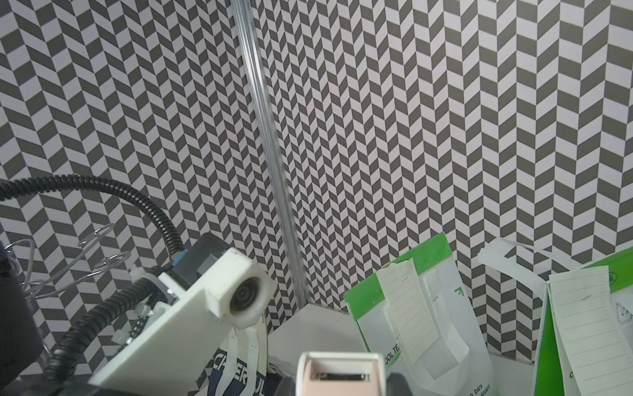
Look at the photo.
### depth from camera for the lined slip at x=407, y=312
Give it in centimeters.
It's about 35.7 centimeters away.

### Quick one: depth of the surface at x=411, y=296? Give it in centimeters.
The depth is 36.9 centimeters.

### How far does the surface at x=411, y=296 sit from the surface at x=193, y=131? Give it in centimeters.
That's roughly 53.4 centimeters.

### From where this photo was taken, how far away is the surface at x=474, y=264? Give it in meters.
0.527 meters, roughly.

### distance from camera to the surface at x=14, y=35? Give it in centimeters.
About 46.6 centimeters from the camera.

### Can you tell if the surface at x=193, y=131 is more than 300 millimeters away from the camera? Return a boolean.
true

